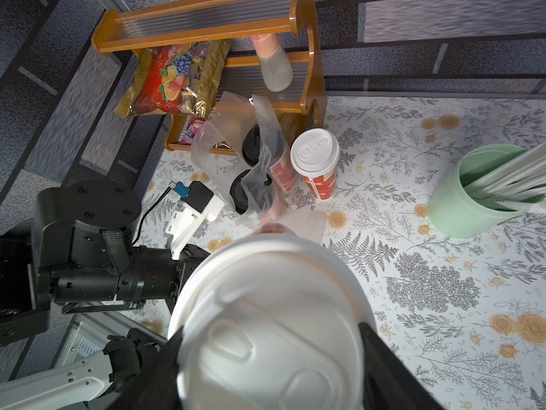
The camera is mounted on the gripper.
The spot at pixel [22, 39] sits 48.5 centimetres from the camera.
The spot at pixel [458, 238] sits 46.1 centimetres from the camera.
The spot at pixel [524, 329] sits 39.2 centimetres from the camera.
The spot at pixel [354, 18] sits 50.0 centimetres from the camera.
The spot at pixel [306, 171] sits 41.9 centimetres from the camera.
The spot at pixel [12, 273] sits 18.7 centimetres from the camera.
